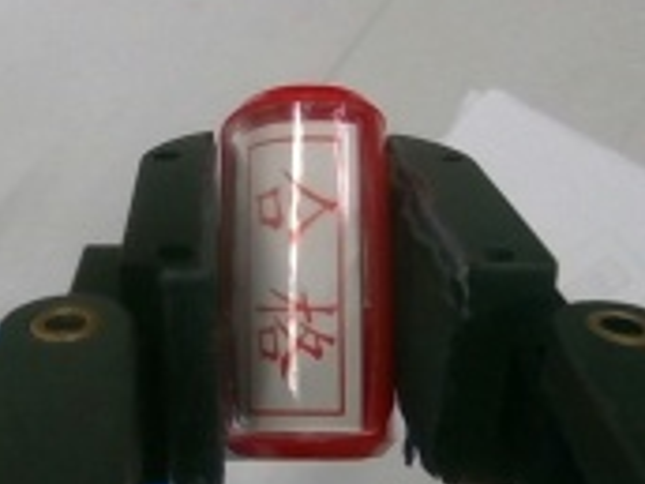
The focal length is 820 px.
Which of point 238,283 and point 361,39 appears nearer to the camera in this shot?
point 238,283

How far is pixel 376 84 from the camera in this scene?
27.1cm

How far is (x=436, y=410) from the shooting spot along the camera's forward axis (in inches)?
3.57

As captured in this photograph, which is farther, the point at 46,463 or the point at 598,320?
the point at 598,320

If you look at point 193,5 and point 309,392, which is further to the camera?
point 193,5

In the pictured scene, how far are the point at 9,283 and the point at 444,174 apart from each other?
159 mm

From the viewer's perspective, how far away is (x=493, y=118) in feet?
0.882

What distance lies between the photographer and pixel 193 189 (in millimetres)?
100

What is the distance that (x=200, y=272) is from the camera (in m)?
0.084

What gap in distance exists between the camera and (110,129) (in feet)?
0.824

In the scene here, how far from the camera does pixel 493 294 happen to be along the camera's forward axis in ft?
0.278

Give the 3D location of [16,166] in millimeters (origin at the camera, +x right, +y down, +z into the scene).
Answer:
(-93, -23, 241)

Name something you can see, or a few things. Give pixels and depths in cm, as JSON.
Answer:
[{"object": "red stamp", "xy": [305, 283], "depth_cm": 10.3}]

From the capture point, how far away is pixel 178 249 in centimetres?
8.8

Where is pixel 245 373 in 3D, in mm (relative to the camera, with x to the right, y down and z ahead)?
(-10, 17, 102)

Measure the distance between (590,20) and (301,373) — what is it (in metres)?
0.235

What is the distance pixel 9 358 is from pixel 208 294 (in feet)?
0.071

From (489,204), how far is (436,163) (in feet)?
0.043
